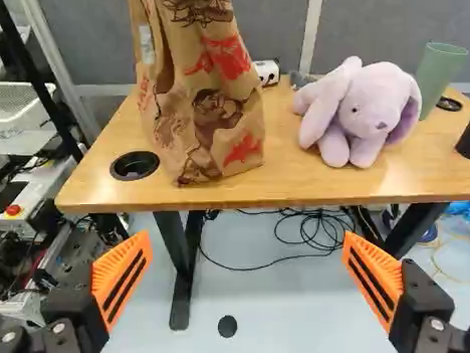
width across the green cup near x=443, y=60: 3.0 in
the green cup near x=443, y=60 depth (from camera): 21.1 in
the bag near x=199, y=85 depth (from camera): 12.9 in
